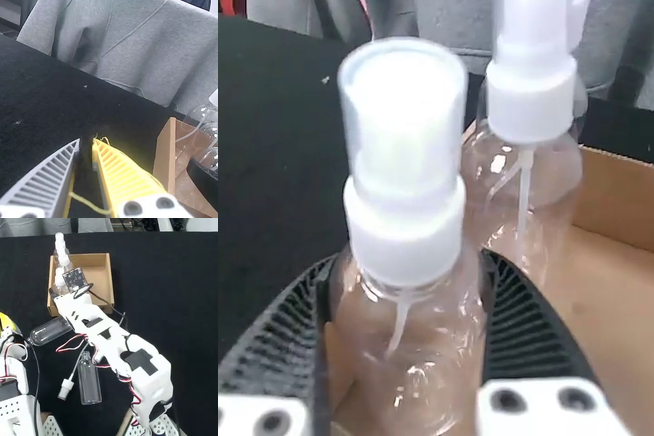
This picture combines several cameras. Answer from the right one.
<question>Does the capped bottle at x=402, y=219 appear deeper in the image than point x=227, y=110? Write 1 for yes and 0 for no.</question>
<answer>0</answer>
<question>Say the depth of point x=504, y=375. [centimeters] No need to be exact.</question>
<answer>9 cm.</answer>
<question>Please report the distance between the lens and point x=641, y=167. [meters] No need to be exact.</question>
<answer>0.20 m.</answer>
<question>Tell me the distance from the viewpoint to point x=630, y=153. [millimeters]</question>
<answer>279 mm.</answer>
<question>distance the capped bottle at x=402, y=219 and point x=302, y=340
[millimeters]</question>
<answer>34 mm.</answer>
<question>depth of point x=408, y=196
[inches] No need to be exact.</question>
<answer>3 in.</answer>
